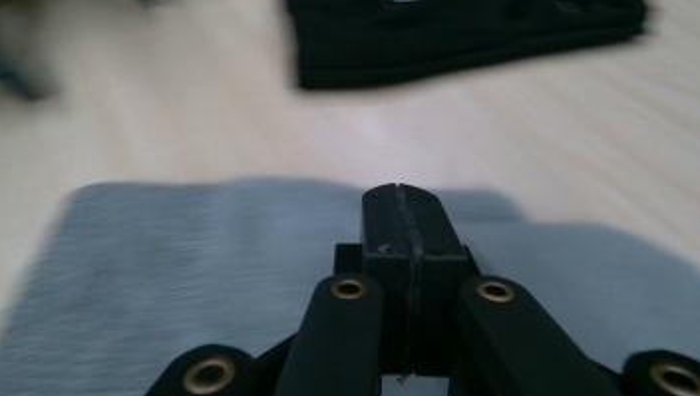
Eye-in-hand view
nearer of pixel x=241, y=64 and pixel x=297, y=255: pixel x=297, y=255
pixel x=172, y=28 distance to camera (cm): 23.4
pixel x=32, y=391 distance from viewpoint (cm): 15.2
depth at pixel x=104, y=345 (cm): 15.8
